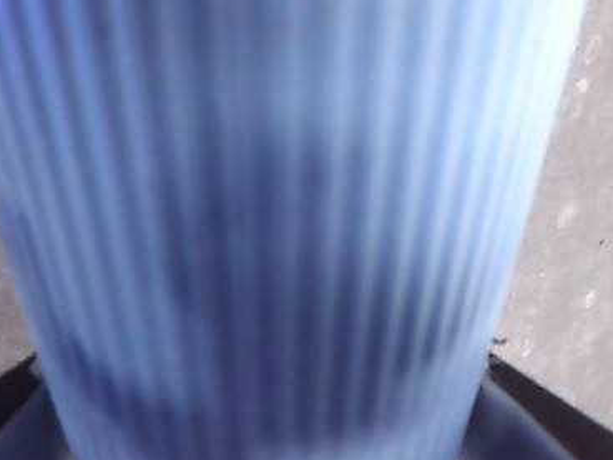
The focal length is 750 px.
Operator: Is the surface at (x=446, y=417) further back in the scene than the surface at (x=279, y=133)?
Robot: yes
Operator: How long would a straight line from the surface at (x=233, y=19) to the surface at (x=407, y=138) be? A rough figure will do.
Robot: 0.02 m
Operator: Find the real distance, not the image one, between the surface at (x=401, y=110) and the surface at (x=279, y=133). A rough figure will do.
Robot: 0.01 m
Operator: Depth estimate for the surface at (x=205, y=183), please. A rough figure will do.
Robot: 0.06 m
Operator: the depth at the cup @ (x=255, y=196)? A rough figure will do.
Robot: 0.06 m
